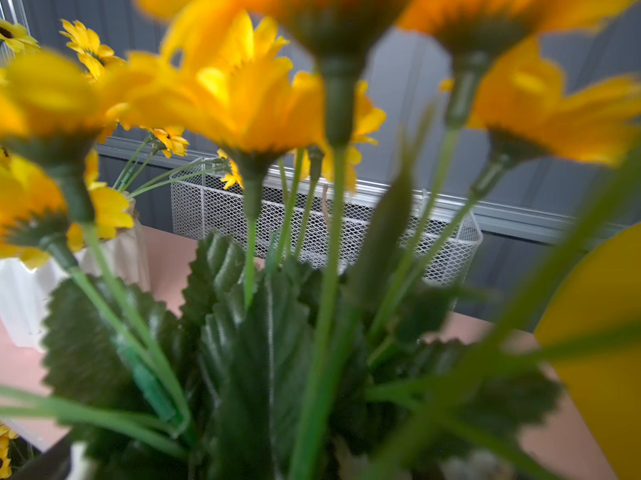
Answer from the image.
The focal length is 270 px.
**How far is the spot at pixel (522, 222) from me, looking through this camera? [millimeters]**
407 millimeters

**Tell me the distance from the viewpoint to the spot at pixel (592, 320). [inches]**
7.3 inches

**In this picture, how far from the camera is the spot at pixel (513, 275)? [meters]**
0.434 meters

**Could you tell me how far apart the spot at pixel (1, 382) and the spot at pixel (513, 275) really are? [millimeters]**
553 millimeters

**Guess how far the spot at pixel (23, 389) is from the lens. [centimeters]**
13.4 centimeters

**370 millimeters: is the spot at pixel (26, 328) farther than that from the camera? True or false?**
false

